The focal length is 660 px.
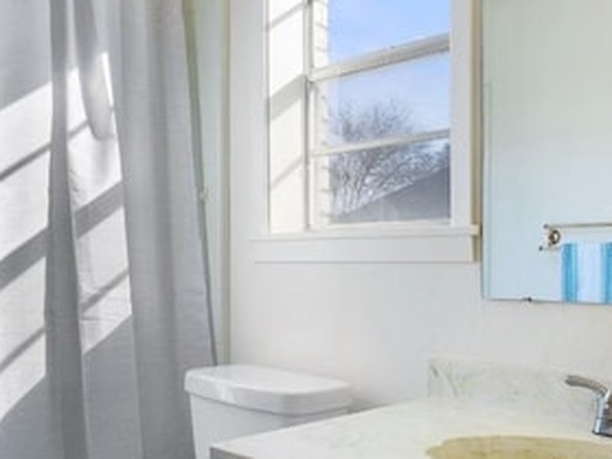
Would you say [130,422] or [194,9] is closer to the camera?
[130,422]

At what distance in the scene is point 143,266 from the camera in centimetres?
185

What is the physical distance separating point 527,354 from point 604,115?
48 centimetres

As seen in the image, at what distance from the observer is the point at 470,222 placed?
4.43 ft

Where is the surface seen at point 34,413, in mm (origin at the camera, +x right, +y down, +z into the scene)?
(-632, 441, 1646)

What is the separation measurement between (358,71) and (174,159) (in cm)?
57

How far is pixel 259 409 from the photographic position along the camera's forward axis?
147cm

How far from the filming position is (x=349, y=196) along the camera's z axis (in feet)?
5.92

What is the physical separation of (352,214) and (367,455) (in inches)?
36.0

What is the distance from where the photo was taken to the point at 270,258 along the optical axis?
5.97 feet

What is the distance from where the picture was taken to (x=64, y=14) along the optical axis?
179cm

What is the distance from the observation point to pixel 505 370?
1.25m

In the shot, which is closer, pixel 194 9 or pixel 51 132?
pixel 51 132

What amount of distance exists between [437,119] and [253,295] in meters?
0.71

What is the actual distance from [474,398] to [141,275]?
98cm

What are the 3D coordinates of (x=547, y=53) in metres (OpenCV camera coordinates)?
(0.48, -0.34, 1.27)

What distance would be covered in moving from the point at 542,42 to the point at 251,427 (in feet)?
3.36

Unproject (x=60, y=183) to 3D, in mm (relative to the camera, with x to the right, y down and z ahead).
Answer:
(-600, -109, 1762)

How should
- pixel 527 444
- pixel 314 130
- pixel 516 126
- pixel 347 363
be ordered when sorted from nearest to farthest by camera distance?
pixel 527 444 < pixel 516 126 < pixel 347 363 < pixel 314 130

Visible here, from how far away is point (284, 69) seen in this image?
6.19 feet

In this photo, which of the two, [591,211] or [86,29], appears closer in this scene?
[591,211]

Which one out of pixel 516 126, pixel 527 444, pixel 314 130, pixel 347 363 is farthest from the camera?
pixel 314 130

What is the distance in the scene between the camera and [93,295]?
1730mm
